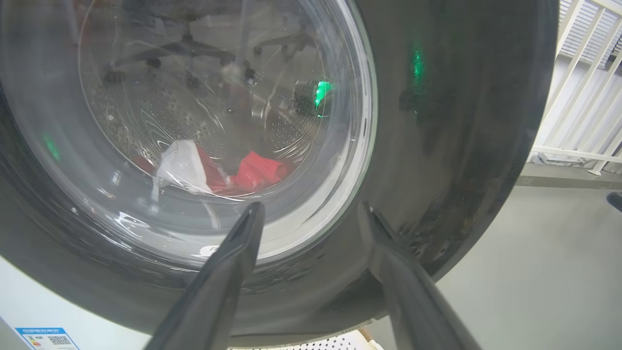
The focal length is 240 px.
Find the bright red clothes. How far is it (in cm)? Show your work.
Pixel: (255, 170)
Edge pixels: (253, 190), (265, 158)
Size in the image = √((265 - 253)² + (190 - 158)²) = 34 px
True size ≈ 5.2 cm
Depth = focal length × true size / size in the image = 240 × 5.2 / 34 = 36.7 cm
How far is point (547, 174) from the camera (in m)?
1.450
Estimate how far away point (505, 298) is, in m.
0.706
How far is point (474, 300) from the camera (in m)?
0.686
